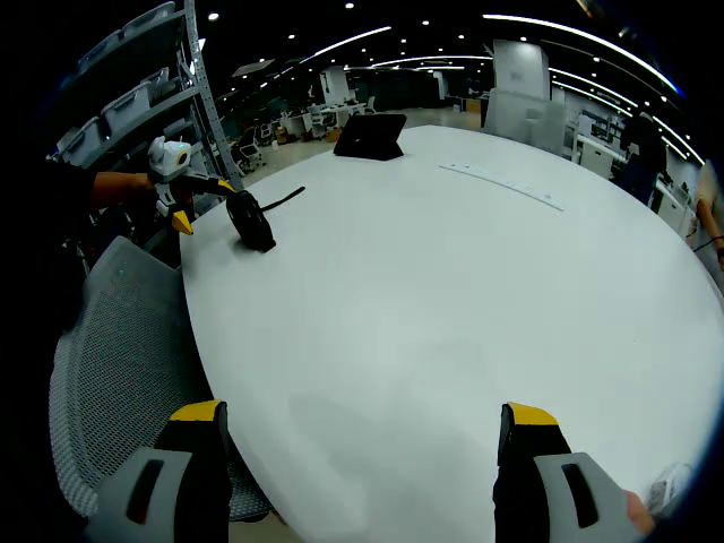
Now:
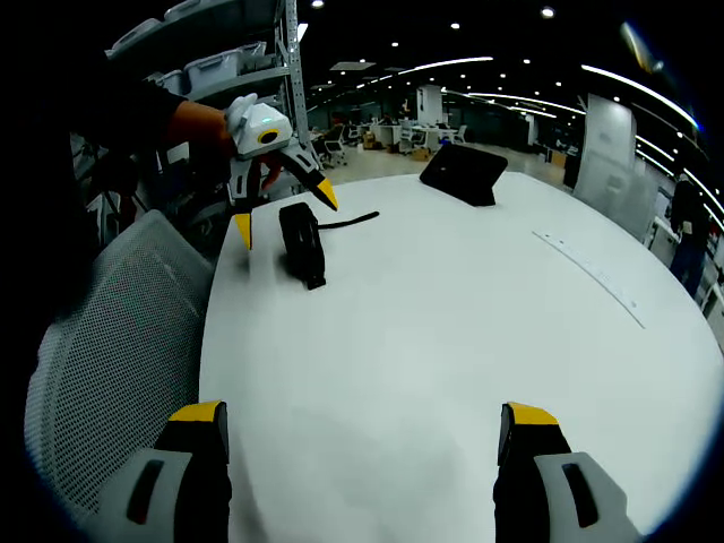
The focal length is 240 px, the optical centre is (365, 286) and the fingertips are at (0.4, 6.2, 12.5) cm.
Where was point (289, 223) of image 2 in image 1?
[236, 207]
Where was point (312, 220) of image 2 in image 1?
[254, 200]
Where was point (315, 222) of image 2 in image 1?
[256, 202]
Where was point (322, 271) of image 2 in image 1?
[272, 236]
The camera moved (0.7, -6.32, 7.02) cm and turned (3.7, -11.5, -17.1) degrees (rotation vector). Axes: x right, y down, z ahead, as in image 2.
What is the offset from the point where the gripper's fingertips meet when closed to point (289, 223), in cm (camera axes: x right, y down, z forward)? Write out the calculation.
Match in image 1: (236, 207)
Lens distortion: too large to triangulate
Estimated depth ≈ 30.1 cm
Right of the camera ≈ -10.1 cm
Down from the camera ≈ -8.4 cm
From the fingertips = (right, down, depth) - fingertips = (-10.1, -8.4, 30.1) - (0.4, 6.2, 12.5) = (-10.5, -14.6, 17.6) cm
Would the fingertips close on that exact spot? no
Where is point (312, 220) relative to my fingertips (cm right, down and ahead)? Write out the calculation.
Match in image 1: (254, 200)
Lens distortion: too large to triangulate
Estimated depth ≈ 32.1 cm
Right of the camera ≈ -7.3 cm
Down from the camera ≈ -9.3 cm
From the fingertips = (right, down, depth) - fingertips = (-7.3, -9.3, 32.1) - (0.4, 6.2, 12.5) = (-7.7, -15.5, 19.6) cm
Would the fingertips close on that exact spot? no
